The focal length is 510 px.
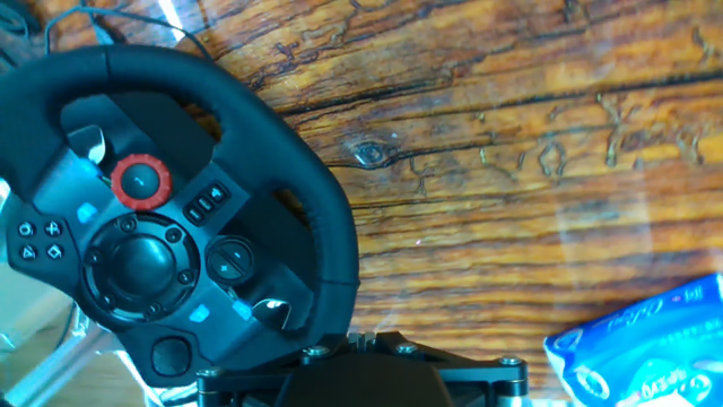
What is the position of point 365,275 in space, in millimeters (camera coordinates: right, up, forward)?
(-1, -63, 496)

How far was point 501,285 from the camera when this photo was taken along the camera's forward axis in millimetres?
443

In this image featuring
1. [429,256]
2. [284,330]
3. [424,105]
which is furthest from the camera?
[429,256]

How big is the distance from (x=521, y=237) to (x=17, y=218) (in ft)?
1.16

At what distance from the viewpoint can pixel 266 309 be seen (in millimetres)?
359

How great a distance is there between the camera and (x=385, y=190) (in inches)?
17.11

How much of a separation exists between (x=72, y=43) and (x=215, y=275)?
0.973ft

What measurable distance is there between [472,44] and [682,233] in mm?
199

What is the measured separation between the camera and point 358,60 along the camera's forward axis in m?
0.38

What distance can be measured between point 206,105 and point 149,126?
0.09 metres

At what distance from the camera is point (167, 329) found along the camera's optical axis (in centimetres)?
33.6

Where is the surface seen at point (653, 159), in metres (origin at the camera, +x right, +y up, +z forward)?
(0.192, 0.034, 0.343)

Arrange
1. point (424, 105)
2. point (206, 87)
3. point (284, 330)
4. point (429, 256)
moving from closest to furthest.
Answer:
point (206, 87) < point (284, 330) < point (424, 105) < point (429, 256)

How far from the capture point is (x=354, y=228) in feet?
1.12

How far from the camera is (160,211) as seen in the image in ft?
1.10

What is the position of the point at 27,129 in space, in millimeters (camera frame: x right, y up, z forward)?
(-203, 49, 307)

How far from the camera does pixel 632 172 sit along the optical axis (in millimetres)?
352

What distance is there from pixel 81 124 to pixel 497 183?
1.050 ft

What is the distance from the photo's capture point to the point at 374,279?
49.5 cm

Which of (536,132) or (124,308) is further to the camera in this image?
(536,132)

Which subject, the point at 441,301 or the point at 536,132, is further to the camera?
the point at 441,301

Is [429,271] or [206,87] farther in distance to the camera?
[429,271]

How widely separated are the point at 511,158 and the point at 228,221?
0.21m
